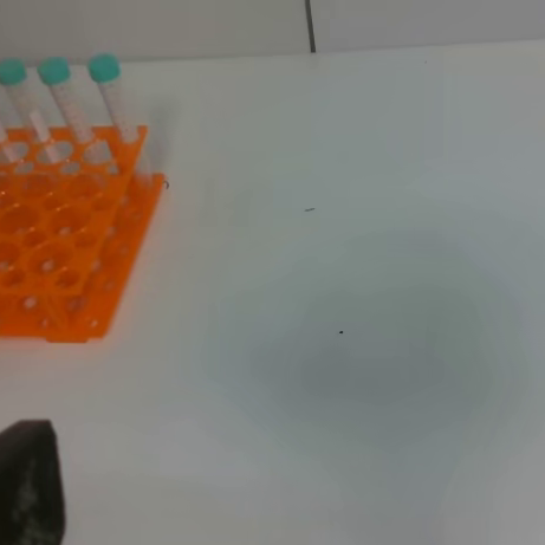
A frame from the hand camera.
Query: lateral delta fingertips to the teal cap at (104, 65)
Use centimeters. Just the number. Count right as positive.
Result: -14.4
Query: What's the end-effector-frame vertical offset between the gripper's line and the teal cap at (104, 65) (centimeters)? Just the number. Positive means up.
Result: +2.7
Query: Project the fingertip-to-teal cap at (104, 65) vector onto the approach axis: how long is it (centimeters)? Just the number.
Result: 42.0
